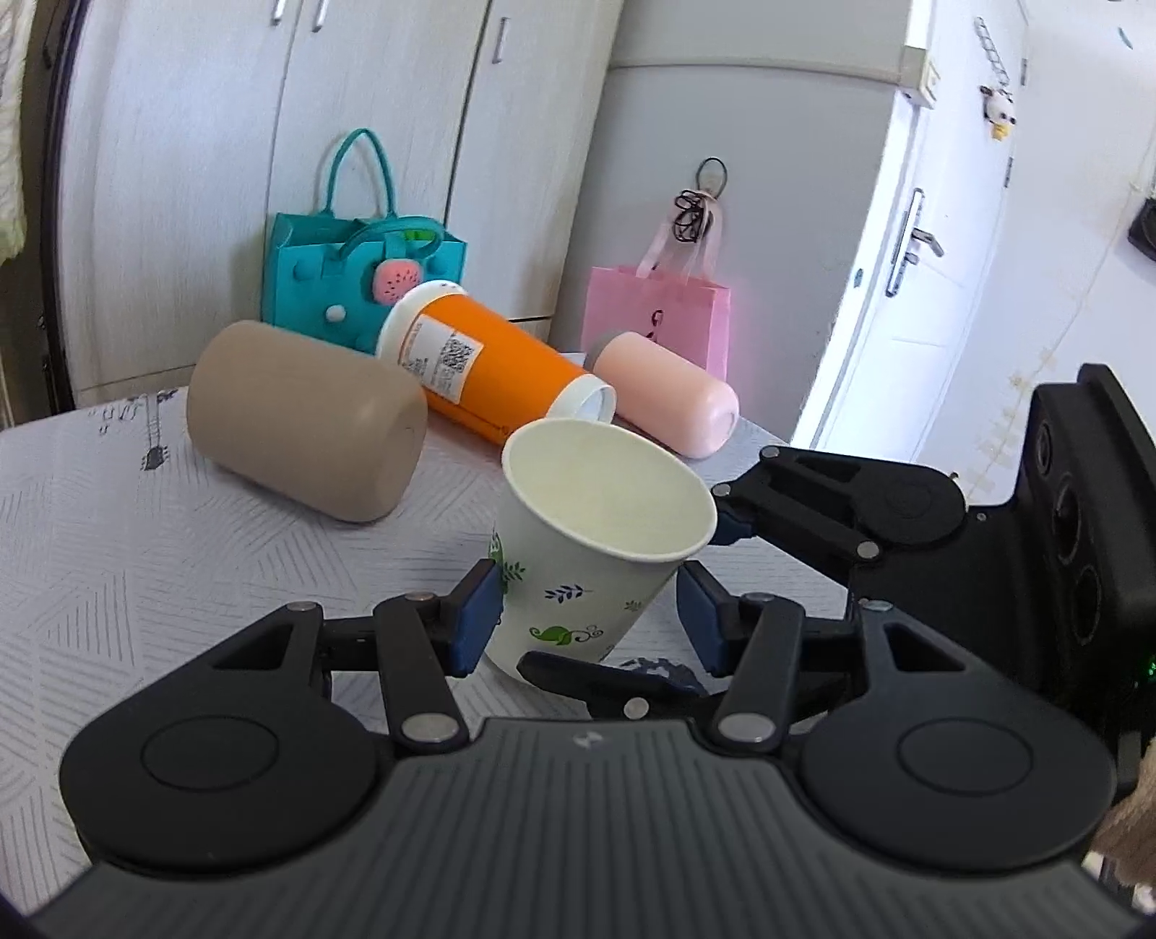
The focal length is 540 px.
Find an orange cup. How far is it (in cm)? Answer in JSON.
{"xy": [483, 373], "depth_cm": 29.3}
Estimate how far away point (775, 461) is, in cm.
19.5
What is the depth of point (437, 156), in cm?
84.7
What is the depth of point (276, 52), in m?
0.541
